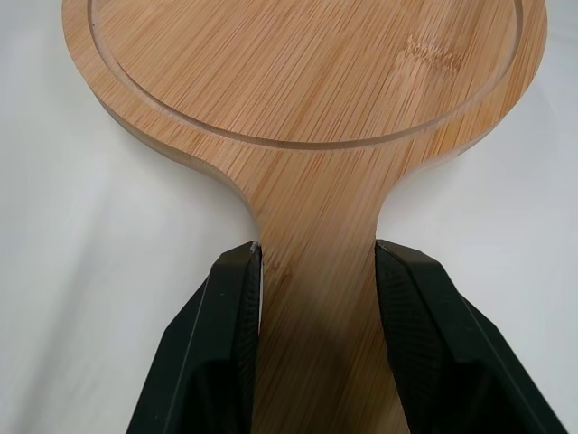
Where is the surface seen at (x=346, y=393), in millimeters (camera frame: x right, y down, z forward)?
(13, 41, 83)

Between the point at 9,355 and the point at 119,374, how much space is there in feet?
0.115

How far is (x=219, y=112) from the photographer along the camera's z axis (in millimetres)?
114

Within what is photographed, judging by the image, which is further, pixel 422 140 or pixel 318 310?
pixel 422 140

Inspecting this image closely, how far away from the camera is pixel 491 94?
0.391 feet

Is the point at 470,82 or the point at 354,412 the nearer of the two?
the point at 354,412

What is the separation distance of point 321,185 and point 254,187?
1.9 centimetres

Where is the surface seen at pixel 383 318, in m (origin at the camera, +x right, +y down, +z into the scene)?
(0.022, 0.024, 0.085)

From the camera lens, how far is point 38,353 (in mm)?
114

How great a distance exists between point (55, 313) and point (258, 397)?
83mm

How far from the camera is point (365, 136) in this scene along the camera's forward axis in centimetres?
11.0

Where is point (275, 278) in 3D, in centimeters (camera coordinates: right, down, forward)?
(-0.4, 1.6, 9.1)

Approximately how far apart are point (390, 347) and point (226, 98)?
9.0cm

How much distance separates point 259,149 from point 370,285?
0.051 meters

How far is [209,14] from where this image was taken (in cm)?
13.5

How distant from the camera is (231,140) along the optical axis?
0.358ft

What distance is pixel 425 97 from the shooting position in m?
0.118

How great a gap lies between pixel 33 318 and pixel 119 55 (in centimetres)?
9.5

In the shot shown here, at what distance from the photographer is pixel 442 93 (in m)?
0.119

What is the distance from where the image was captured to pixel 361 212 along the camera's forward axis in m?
0.099

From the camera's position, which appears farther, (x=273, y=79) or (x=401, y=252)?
(x=273, y=79)
